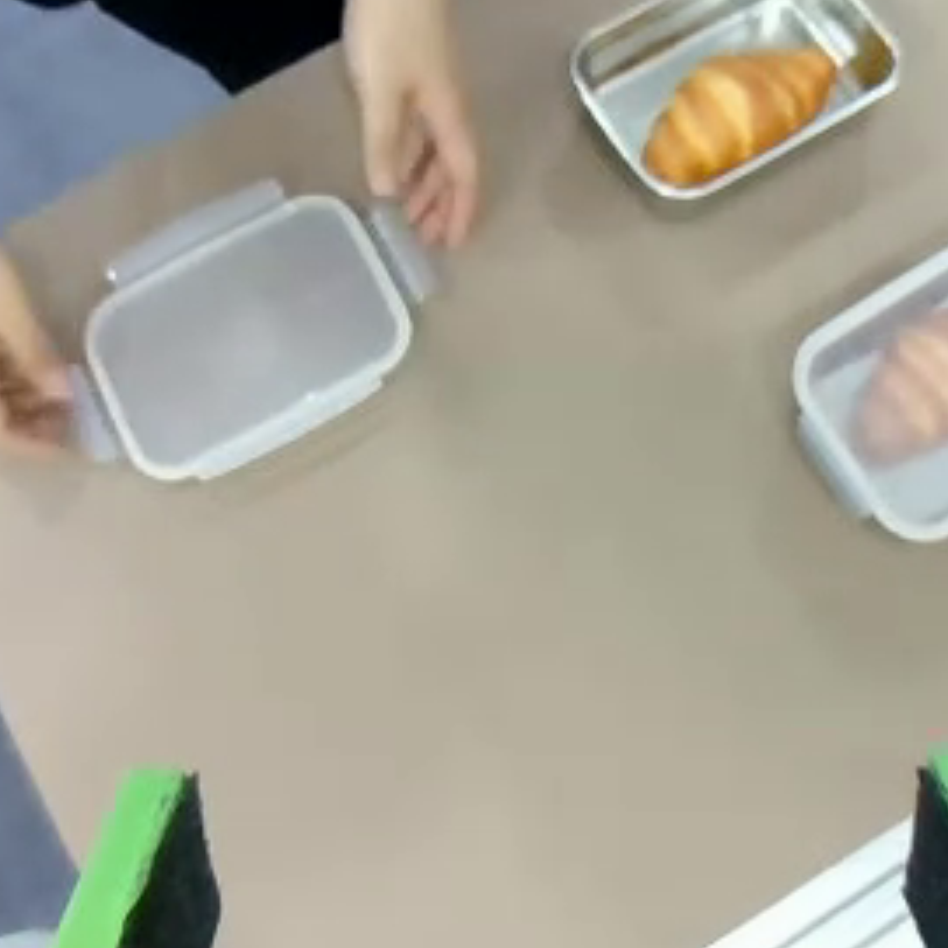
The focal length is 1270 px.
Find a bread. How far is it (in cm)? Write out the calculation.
Position in the image: (739, 103)
Endpoints: (710, 59), (760, 151)
Size in the image = √((760 − 710)² + (151 − 59)²) = 105 px
Actual size ≈ 6.5 cm
Distance from the camera = focal length × actual size ÷ size in the image = 1270 × 6.5 ÷ 105 = 78.6 cm
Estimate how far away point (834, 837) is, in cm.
67.8
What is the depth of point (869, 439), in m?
0.728
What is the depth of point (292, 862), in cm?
67.8
